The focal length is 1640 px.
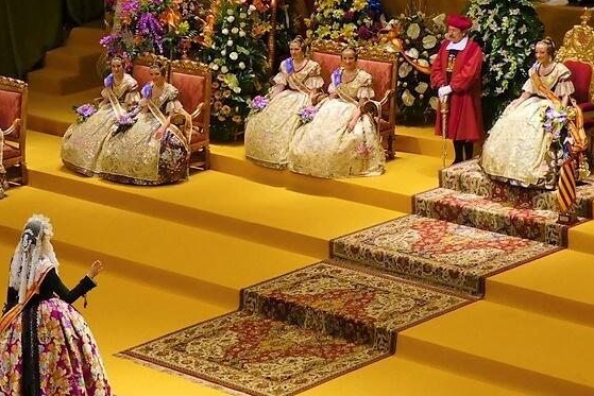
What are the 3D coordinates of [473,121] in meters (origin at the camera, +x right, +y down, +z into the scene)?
(1.24, -0.54, 11.54)

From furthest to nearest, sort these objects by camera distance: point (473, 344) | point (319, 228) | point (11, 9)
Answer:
point (11, 9) → point (319, 228) → point (473, 344)

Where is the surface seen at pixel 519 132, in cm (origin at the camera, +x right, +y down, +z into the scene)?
(146, -43, 1084)

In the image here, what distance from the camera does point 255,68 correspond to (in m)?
12.8

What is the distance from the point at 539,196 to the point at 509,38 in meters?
1.44

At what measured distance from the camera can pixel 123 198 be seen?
1188 cm

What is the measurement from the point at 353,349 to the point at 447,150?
2.84m

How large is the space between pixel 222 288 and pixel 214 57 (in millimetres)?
2922

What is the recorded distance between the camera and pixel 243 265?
34.8ft

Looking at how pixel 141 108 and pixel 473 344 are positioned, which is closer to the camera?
pixel 473 344

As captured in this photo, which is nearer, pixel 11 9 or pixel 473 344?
pixel 473 344

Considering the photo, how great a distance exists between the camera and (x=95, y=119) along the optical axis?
12285mm

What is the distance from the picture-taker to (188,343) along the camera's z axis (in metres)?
9.68

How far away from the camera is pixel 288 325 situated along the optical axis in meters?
9.95

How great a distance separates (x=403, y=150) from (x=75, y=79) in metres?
3.46

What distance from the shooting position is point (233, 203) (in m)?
11.5

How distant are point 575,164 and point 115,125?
345cm

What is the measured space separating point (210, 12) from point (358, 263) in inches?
125

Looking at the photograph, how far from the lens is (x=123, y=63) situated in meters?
12.4

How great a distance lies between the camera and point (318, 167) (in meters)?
11.6

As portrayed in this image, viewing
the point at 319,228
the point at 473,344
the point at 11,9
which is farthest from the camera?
the point at 11,9

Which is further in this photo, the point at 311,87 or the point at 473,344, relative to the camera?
the point at 311,87

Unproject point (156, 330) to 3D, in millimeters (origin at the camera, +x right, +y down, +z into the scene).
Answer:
(-846, 802, 9918)
